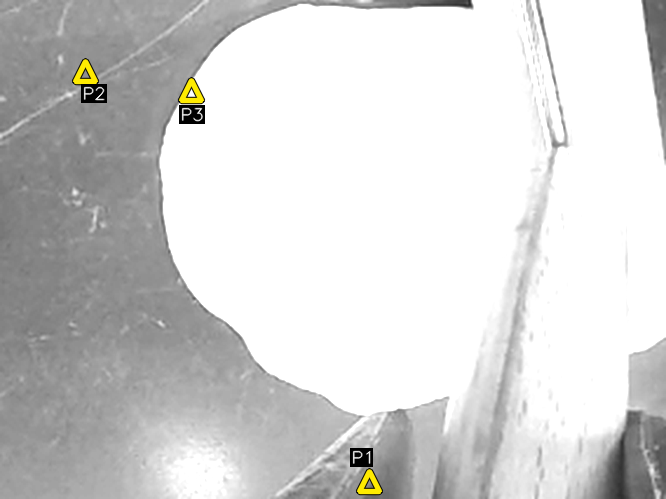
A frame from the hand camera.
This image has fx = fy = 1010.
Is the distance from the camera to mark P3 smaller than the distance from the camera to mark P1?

No

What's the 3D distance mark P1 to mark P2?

About 10.0 cm

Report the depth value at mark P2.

About 18.2 cm

